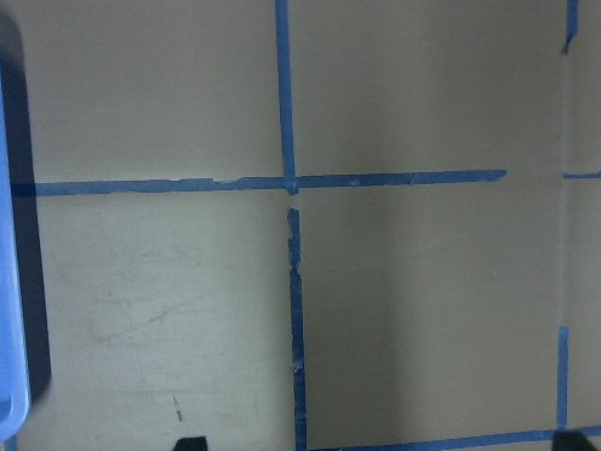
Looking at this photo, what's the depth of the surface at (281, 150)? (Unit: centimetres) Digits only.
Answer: 46.1
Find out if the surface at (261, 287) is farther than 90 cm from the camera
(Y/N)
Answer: N
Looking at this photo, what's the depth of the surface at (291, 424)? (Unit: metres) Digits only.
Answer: 0.483
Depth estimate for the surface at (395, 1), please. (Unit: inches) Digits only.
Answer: 18.0
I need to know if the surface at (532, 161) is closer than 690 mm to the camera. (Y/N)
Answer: Y
